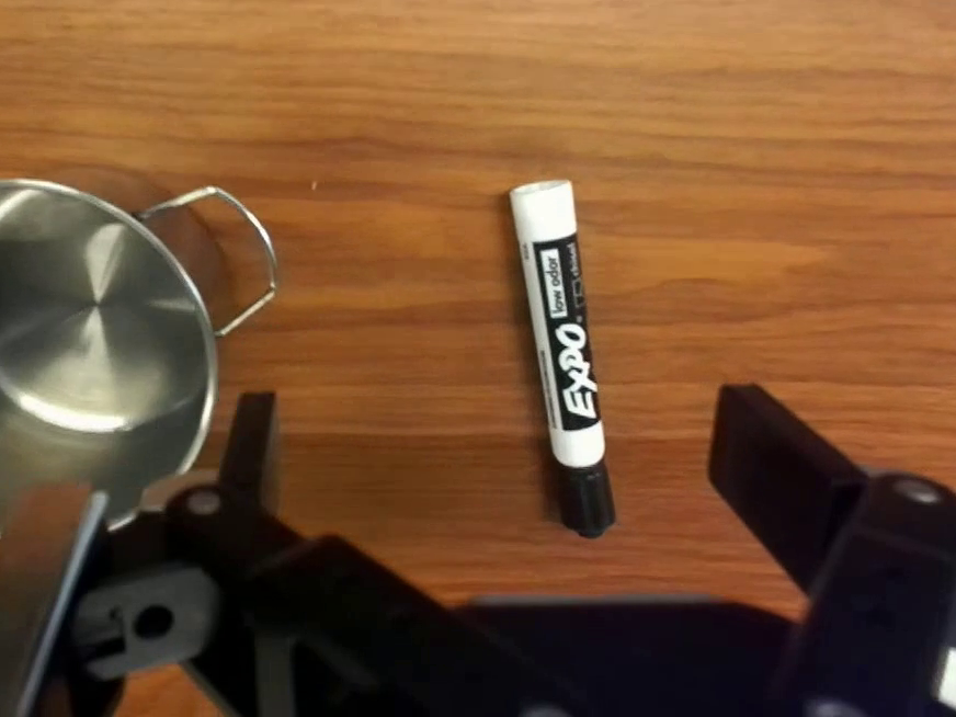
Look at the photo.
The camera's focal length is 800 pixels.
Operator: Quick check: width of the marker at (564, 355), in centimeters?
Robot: I'd say 1.8 cm.
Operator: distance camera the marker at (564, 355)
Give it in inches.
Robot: Close to 10.3 in.
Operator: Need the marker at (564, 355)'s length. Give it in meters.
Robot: Around 0.125 m long.
